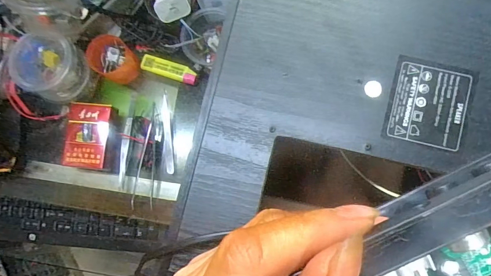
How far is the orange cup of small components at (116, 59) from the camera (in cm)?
47.2
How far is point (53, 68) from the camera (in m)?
0.408
